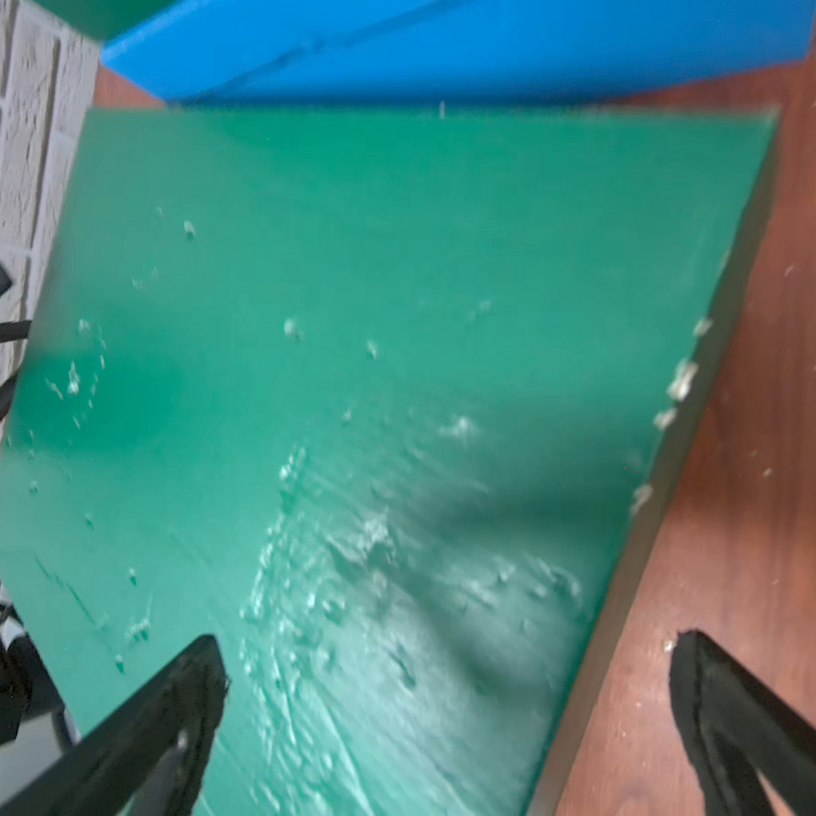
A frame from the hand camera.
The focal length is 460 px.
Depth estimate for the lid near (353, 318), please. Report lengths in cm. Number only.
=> 13.7
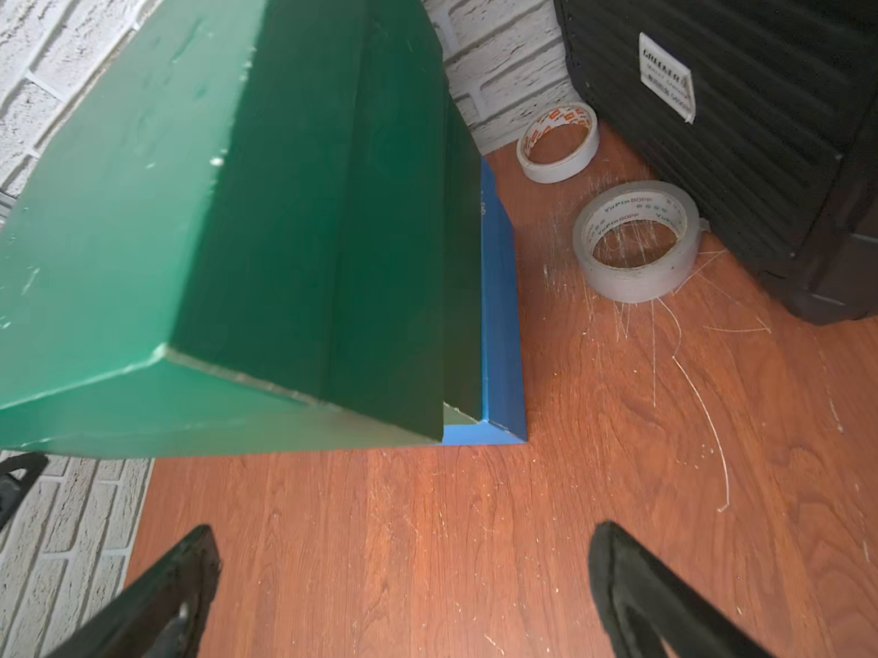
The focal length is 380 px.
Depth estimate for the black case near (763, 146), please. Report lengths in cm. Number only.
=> 21.8
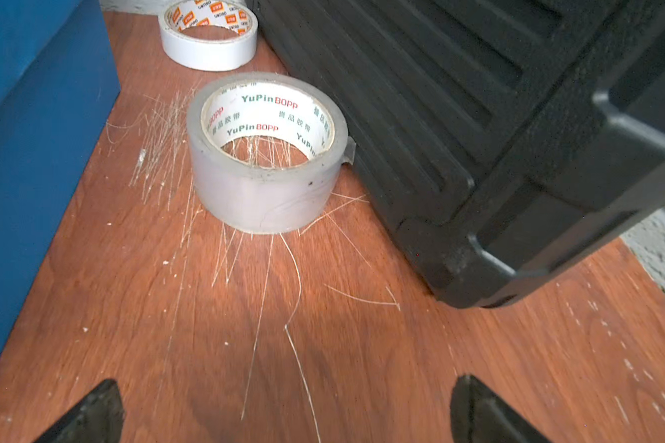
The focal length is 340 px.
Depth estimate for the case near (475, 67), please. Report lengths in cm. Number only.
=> 12.9
